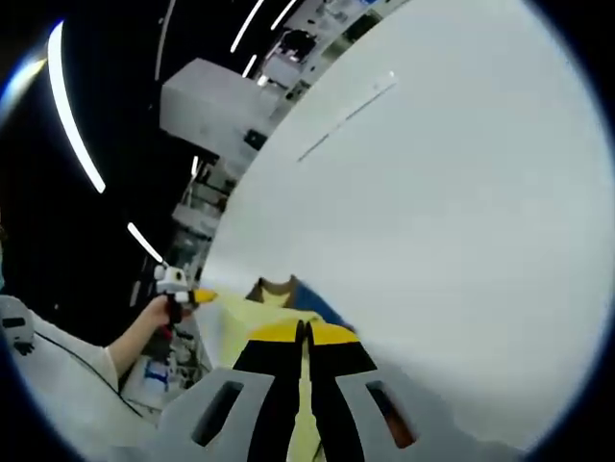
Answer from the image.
Q: What is the distance between the camera and the spot at (225, 189)? [m]
A: 5.3 m
Q: What is the distance between the camera and the spot at (410, 80)? [m]
A: 0.2 m
Q: What is the distance between the camera and the spot at (211, 107)? [m]
A: 2.3 m
Q: What is the distance between the camera and the spot at (226, 276)? [m]
A: 0.7 m
Q: What is the distance between the camera and the spot at (203, 134)? [m]
A: 2.8 m
Q: What is the distance between the camera and the spot at (196, 197)? [m]
A: 5.2 m
Q: Estimate depth: the spot at (255, 257). [m]
A: 0.5 m
